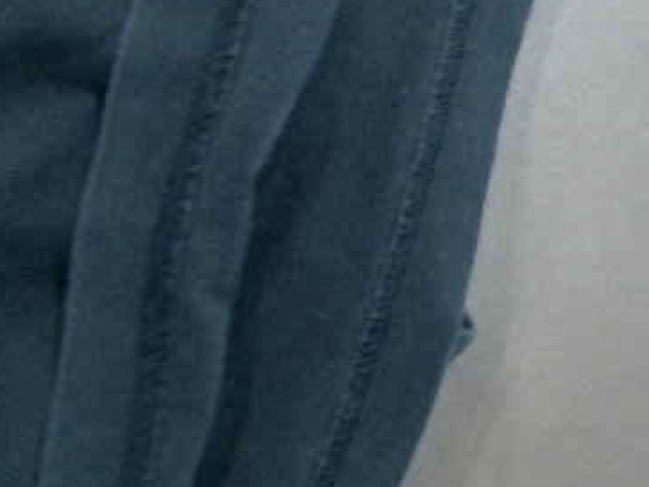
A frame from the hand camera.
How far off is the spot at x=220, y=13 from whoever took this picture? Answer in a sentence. It's about 173 mm away.
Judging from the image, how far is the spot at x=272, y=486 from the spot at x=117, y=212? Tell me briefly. ~63 mm
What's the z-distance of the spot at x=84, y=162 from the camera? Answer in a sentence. It's about 164 mm away.
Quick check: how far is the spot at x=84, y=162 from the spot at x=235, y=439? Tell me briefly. Approximately 63 mm.
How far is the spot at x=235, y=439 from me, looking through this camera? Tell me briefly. Maybe 168 mm.
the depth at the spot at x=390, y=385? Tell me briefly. Roughly 172 mm.
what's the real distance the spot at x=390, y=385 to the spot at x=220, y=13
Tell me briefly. Best guess: 84 mm.
